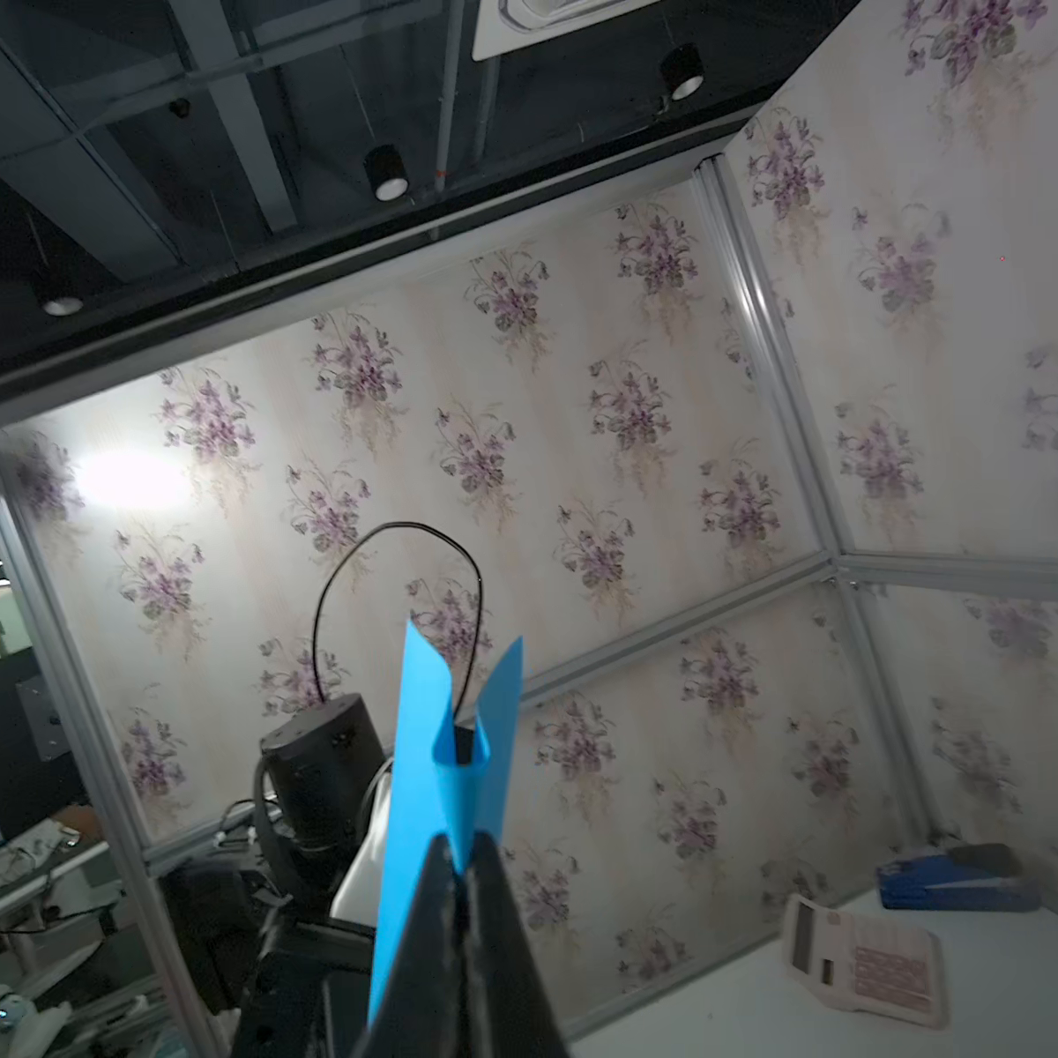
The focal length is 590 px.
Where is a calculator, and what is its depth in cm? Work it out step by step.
Pixel: (865, 960)
Opposite edges: (853, 1010), (878, 917)
Span in pixels = √((878 − 853)² + (1010 − 917)²) = 96 px
Physical span ≈ 11.6 cm
Distance from the camera = focal length × physical span / span in pixels = 590 × 11.6 / 96 = 71.3 cm
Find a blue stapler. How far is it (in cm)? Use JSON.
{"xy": [965, 879], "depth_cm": 71.0}
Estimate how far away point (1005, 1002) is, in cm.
60.4
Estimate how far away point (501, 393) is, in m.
0.831
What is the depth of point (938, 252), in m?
0.607
